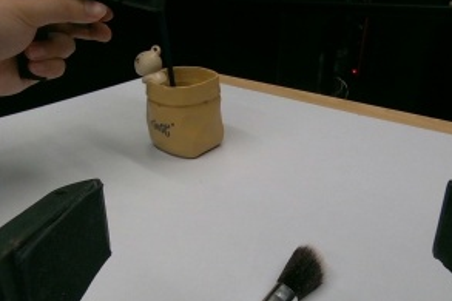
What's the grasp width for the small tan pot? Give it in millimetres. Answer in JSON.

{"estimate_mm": 74}

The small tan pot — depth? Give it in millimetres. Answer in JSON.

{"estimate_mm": 326}

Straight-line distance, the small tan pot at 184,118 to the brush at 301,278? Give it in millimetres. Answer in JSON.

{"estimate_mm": 198}

